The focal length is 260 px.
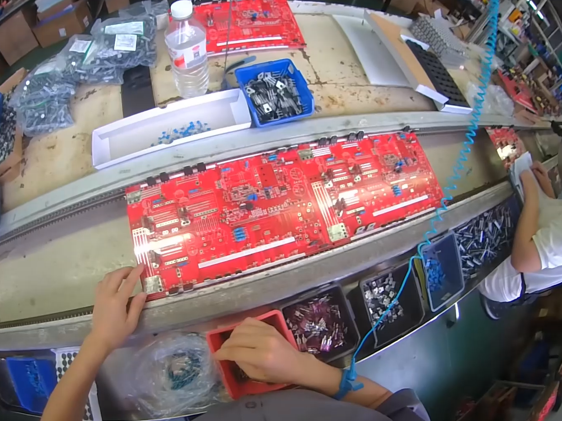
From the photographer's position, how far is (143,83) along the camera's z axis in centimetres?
50.8

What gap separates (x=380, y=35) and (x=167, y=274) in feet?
2.363

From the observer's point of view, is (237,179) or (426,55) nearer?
(237,179)

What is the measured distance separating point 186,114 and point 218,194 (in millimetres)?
179

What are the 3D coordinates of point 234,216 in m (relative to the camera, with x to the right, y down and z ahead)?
(-0.075, 0.010, 0.407)

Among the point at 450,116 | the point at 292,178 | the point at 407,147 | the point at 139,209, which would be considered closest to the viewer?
the point at 139,209

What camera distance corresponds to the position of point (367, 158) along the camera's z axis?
0.488 metres

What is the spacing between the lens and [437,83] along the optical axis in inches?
22.95

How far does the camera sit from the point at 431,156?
642mm

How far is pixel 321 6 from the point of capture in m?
0.584

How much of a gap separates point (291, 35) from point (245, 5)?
15.1 cm

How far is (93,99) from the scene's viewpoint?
0.412 meters

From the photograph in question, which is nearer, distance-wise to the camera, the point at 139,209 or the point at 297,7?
the point at 139,209

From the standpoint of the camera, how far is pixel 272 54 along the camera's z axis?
53.1 cm

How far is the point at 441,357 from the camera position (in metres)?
1.045

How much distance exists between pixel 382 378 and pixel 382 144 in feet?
3.703

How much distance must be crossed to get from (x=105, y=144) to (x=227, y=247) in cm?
31.9

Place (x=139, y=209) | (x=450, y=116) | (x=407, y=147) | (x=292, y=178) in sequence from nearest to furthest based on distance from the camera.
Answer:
1. (x=139, y=209)
2. (x=292, y=178)
3. (x=407, y=147)
4. (x=450, y=116)

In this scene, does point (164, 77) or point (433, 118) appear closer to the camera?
point (164, 77)

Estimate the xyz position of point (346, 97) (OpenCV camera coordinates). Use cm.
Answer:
(15.4, -26.4, 53.9)

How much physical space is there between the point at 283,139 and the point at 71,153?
43.6 centimetres

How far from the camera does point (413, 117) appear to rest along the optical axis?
21.24 inches

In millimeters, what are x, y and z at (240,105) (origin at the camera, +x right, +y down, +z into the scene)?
(-78, -209, 471)
